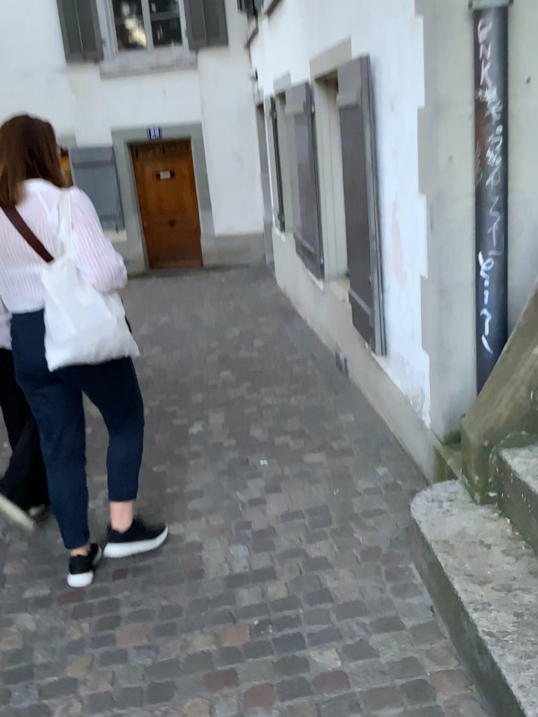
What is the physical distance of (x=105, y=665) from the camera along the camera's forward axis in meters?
2.29

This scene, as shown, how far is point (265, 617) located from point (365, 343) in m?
1.82

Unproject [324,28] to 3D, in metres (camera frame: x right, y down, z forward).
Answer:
(0.32, -1.93, 4.24)

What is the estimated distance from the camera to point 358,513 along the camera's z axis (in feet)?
9.97

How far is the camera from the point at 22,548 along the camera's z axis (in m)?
3.13

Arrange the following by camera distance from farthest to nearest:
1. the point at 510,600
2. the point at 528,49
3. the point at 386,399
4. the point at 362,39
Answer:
the point at 386,399 > the point at 362,39 > the point at 528,49 > the point at 510,600

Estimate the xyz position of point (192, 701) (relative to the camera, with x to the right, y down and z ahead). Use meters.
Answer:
(-0.21, 0.95, 2.10)

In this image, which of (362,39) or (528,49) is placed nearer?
(528,49)

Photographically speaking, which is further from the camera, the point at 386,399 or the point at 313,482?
the point at 386,399

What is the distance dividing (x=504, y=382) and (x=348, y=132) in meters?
1.96

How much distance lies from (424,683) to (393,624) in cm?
26

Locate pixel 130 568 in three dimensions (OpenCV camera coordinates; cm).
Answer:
(-53, 80, 283)

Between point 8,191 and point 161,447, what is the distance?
2001 millimetres

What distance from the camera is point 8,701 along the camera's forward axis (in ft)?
7.24

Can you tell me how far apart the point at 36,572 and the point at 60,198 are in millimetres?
1467

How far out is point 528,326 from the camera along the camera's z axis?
2.38 meters

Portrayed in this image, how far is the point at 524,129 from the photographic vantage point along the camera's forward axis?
267cm

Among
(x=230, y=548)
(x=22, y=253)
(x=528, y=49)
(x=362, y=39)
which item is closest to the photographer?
(x=22, y=253)

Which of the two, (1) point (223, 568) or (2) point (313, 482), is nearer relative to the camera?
(1) point (223, 568)

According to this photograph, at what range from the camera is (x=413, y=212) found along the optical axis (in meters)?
2.96

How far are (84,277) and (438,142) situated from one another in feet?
4.47

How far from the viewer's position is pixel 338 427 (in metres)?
4.04

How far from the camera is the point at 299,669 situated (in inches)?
84.7
